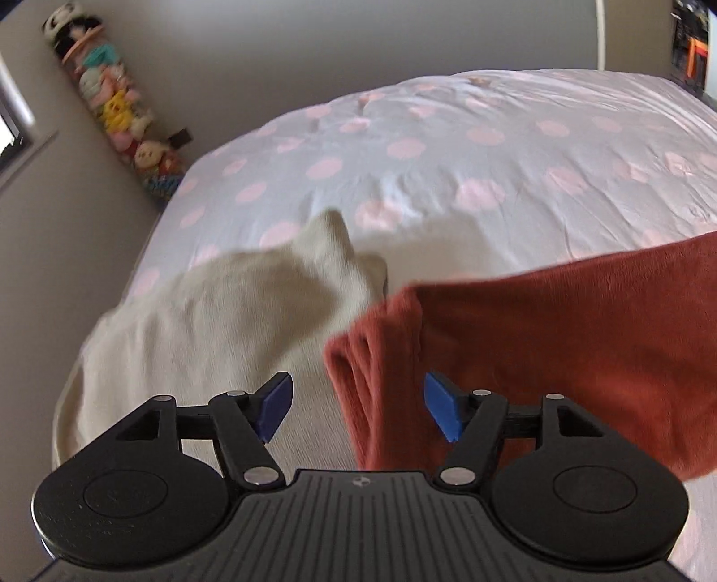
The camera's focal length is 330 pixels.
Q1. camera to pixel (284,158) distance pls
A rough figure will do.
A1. 65 cm.

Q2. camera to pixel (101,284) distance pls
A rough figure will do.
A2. 114 cm.

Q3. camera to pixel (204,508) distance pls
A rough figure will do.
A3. 5 cm.

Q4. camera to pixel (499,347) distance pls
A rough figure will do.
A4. 26 cm.

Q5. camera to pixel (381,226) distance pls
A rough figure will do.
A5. 44 cm.

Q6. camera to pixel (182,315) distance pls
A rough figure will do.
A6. 34 cm.

